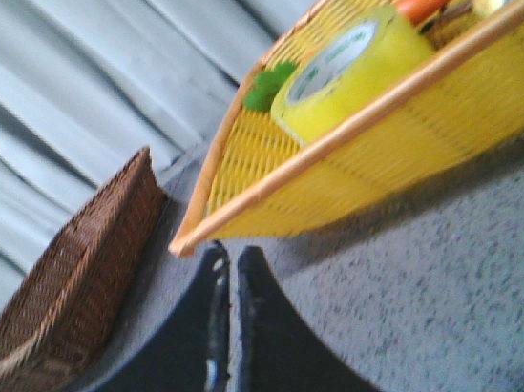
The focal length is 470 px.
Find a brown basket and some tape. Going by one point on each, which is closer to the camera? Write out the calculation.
Brown basket: pixel (52, 330), depth: about 37.6 cm
Tape: pixel (380, 48), depth: about 28.5 cm
Comparison: 28.5 < 37.6
Closer to the camera: tape
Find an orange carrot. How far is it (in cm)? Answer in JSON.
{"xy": [423, 3], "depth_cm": 33.6}
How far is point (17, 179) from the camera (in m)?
0.848
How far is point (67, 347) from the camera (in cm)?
39.3
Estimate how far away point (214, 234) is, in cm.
27.2
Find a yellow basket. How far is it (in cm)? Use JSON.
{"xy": [262, 186], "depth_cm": 23.7}
